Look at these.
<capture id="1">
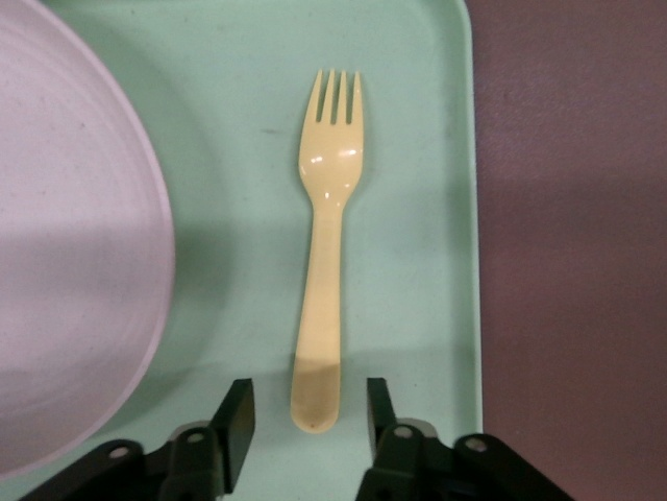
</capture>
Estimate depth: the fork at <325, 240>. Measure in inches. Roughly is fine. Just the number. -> 7
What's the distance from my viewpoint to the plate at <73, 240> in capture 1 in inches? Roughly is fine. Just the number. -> 7
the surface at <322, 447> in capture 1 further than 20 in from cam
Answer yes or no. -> no
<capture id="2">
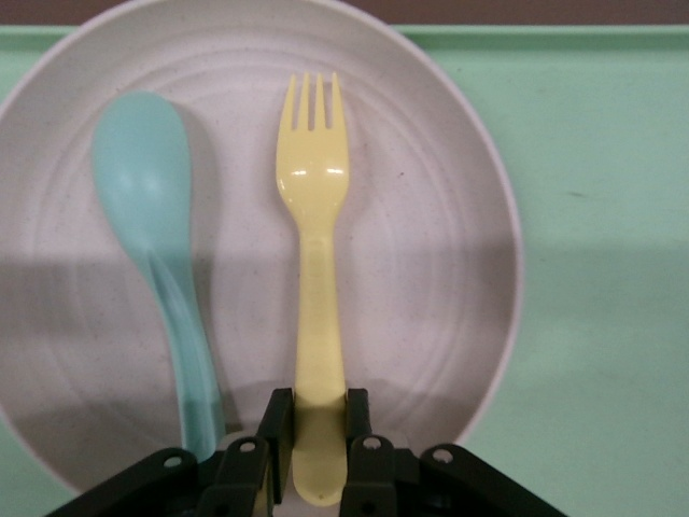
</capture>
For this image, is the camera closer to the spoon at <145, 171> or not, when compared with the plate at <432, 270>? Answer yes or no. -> yes
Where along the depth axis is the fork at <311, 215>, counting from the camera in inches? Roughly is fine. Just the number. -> 6
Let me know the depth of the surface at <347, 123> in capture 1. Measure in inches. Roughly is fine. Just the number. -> 6
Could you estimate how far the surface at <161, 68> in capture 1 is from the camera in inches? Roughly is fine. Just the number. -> 6
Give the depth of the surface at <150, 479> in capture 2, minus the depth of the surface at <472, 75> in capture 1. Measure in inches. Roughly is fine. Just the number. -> -3
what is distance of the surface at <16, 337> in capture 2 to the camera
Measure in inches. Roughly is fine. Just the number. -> 6
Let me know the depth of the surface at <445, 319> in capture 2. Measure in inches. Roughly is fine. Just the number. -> 7
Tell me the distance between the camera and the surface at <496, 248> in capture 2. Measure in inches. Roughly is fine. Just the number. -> 6
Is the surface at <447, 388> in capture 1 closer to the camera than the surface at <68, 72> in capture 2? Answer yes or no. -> no
